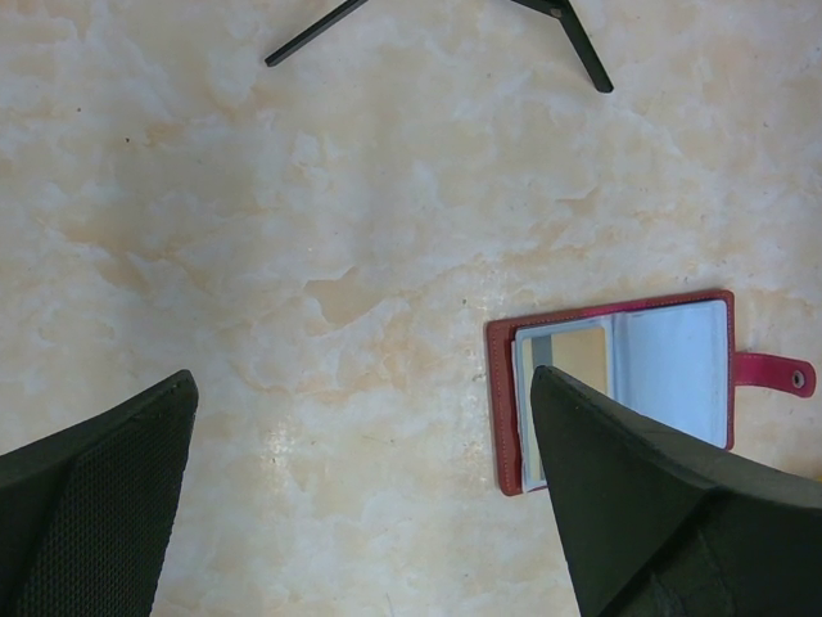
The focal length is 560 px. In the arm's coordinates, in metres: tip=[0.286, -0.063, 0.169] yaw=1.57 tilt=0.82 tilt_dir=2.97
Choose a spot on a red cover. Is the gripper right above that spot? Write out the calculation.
Red cover: pixel (757, 369)
Where the gripper would land: (316, 326)
Error right in the picture ≈ 0.274 m
Error up in the picture ≈ -0.030 m
Picture right, in the arm's axes = (cos(yaw), sin(yaw)) = (cos(1.57), sin(1.57)) = (0.001, 1.000)
Picture up, in the arm's axes = (-sin(yaw), cos(yaw)) = (-1.000, 0.001)
Move = error right × picture right + error up × picture up = 0.274 × (0.001, 1.000) + (-0.030) × (-1.000, 0.001) = (0.030, 0.274) m
Goal = tip + move = (0.286, -0.063) + (0.030, 0.274) = (0.316, 0.211) m
Length of the move = √(0.030² + 0.274²) = 0.276 m
Lined up (within 0.02 m)? 0.276 ≥ 0.02, so no
